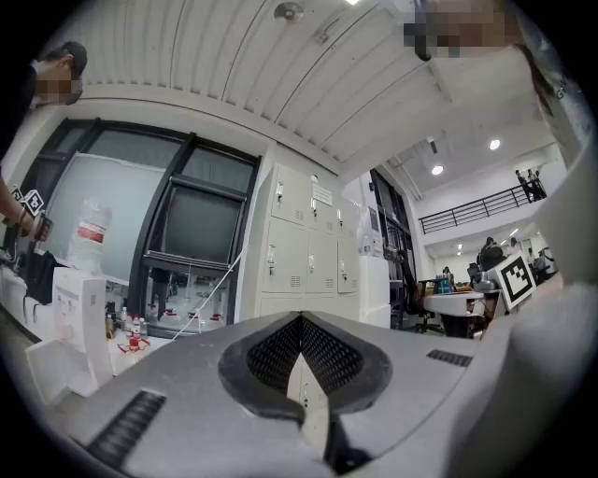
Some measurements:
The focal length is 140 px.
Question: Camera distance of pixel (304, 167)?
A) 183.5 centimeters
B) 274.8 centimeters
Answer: A)

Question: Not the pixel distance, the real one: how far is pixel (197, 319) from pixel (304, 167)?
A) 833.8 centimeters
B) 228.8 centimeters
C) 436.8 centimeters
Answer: B)

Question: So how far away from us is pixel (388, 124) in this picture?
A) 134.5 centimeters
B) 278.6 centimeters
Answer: A)

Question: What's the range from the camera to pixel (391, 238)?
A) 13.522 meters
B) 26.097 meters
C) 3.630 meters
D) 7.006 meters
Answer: C)

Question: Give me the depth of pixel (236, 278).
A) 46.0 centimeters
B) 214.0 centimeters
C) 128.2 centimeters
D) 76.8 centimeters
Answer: C)

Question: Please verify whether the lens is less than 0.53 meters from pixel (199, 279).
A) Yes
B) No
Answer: B)

